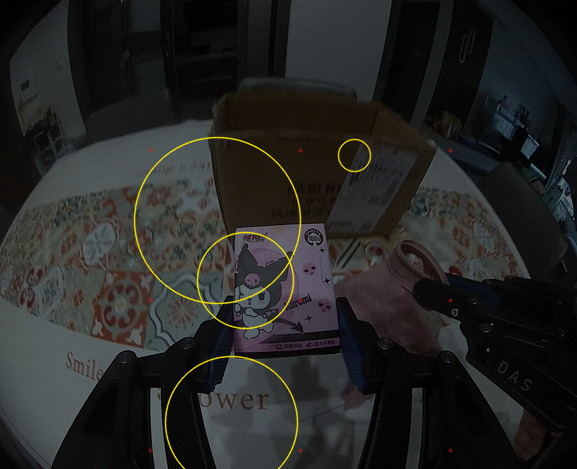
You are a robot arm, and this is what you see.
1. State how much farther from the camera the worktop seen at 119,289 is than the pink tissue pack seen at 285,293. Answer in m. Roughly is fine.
around 0.12m
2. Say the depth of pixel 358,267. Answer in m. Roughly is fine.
around 0.27m
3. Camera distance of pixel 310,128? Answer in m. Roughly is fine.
around 0.30m
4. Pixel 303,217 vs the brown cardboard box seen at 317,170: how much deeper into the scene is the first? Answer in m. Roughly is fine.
around 0.05m
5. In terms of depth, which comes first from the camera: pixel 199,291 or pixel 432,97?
pixel 199,291
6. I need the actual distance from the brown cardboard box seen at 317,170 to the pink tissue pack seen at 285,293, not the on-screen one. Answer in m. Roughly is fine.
around 0.13m
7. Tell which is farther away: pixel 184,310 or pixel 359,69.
pixel 359,69
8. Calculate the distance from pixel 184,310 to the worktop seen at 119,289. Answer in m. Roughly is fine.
around 0.10m
